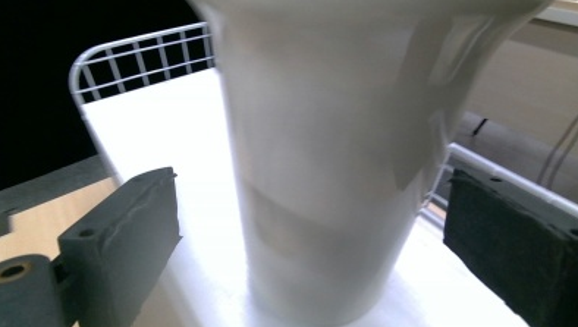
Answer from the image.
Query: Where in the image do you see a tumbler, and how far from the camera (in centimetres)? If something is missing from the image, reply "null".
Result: (339, 157), 9.5 centimeters
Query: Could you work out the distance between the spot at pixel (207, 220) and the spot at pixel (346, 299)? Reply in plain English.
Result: That's roughly 10.1 centimeters.
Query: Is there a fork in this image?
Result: no
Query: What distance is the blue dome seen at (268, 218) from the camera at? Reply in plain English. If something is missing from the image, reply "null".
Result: null
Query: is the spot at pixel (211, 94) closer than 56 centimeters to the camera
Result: yes
